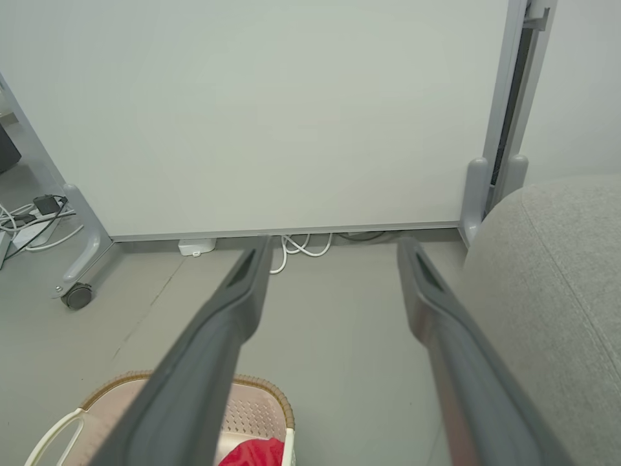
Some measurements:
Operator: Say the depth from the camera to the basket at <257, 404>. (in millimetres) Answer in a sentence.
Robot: In this image, the depth of the basket at <257, 404> is roughly 430mm.
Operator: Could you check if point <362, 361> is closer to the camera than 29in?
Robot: Yep
